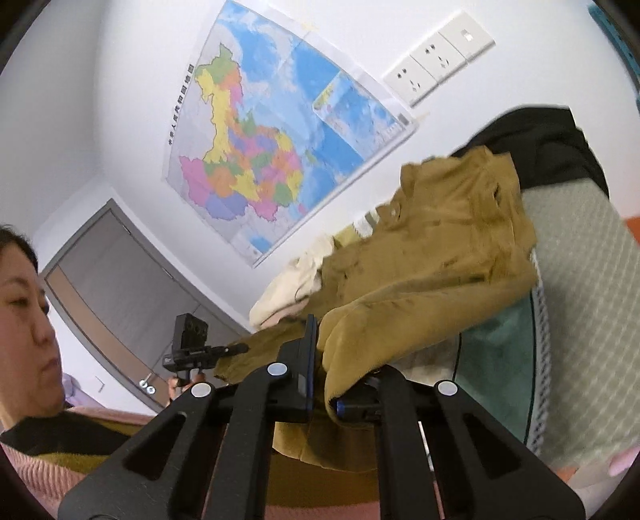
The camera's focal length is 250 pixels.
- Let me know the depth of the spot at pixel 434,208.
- 316 mm or so.
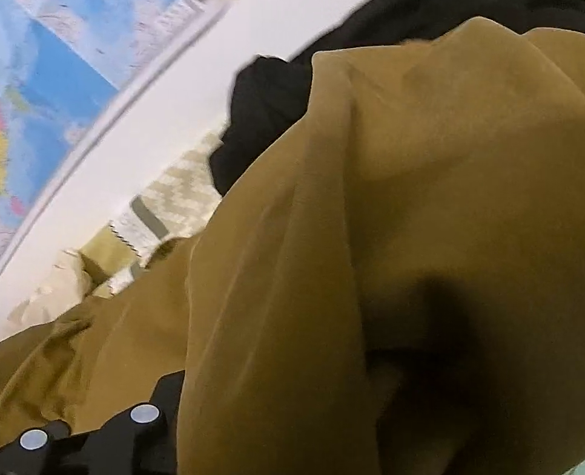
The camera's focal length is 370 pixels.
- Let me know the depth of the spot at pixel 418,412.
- 68 mm or so.
